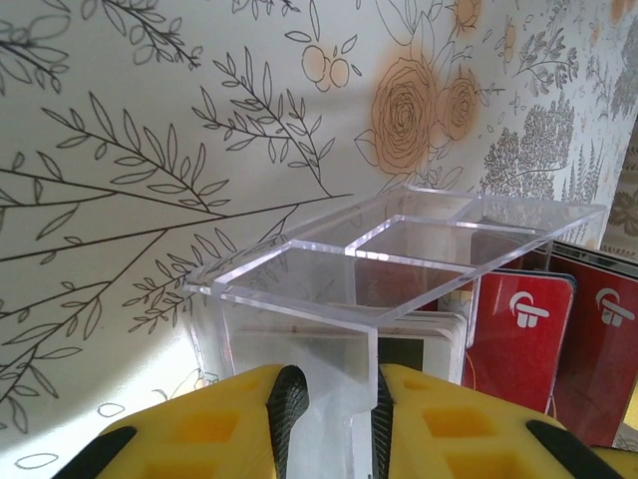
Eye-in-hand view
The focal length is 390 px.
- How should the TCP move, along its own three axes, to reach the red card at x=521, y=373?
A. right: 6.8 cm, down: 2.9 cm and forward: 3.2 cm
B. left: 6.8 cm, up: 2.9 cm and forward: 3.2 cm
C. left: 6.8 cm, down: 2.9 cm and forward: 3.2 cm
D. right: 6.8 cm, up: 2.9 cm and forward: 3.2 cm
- A
